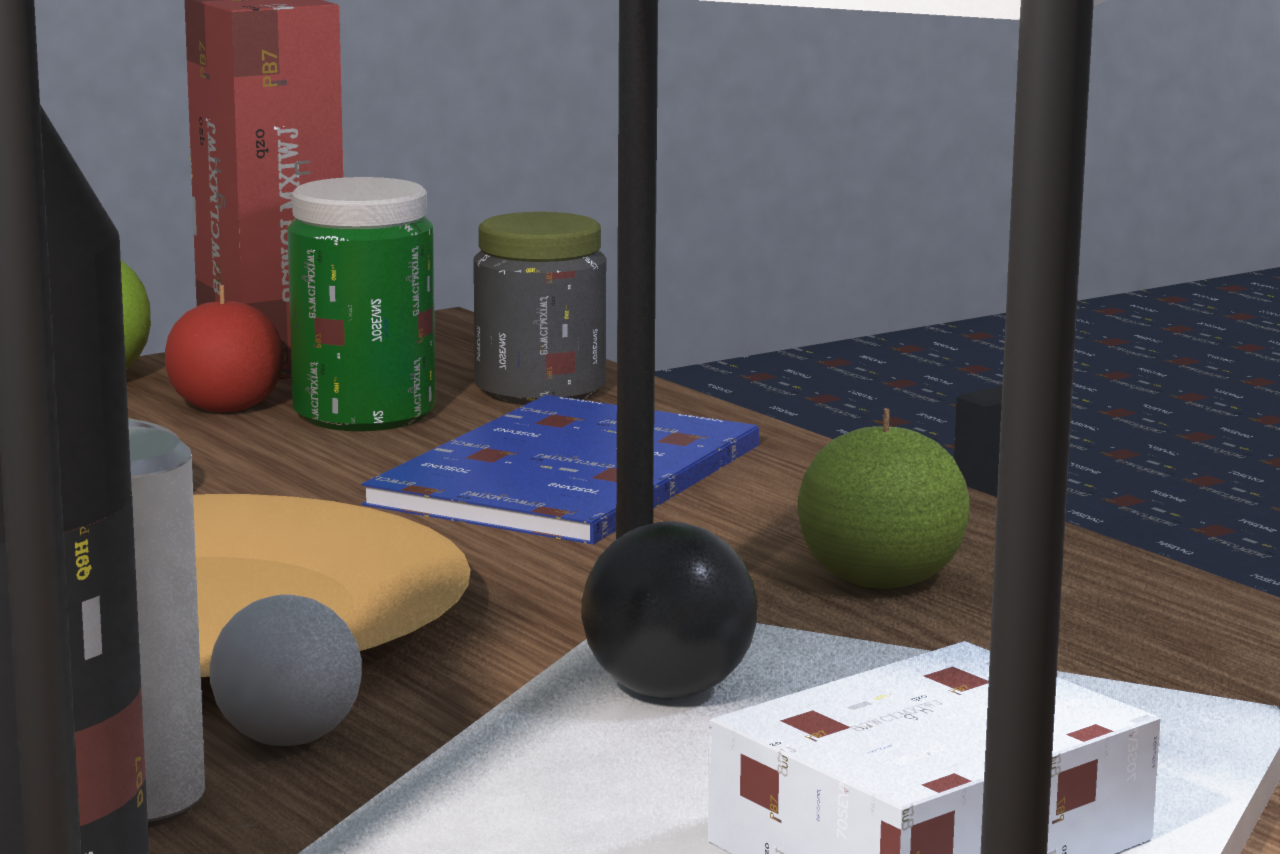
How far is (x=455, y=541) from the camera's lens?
1.23 meters

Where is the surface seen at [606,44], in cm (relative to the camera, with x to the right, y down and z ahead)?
(-5.8, -66.6, 459.3)

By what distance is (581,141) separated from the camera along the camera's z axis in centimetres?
461.0

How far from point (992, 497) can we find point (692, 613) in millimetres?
371

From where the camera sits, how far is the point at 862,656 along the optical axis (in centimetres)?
104.7

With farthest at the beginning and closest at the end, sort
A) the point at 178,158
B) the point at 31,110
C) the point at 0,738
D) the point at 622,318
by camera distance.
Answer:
1. the point at 178,158
2. the point at 622,318
3. the point at 0,738
4. the point at 31,110

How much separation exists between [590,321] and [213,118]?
244 mm

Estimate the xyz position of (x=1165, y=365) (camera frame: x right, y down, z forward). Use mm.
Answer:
(974, -114, 4887)

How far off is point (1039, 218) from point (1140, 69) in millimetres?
4905

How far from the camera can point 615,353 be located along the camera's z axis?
4759mm

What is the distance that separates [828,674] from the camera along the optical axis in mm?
1028

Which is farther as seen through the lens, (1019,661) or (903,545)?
(903,545)

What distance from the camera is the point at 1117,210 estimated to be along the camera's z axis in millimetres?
5393

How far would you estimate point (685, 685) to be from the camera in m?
0.98

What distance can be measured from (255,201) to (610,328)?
3270 millimetres

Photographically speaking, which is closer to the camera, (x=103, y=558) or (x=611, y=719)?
(x=103, y=558)

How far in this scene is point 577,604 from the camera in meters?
1.15

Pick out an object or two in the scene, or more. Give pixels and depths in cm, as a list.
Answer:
- ball (669, 610): 96.6 cm
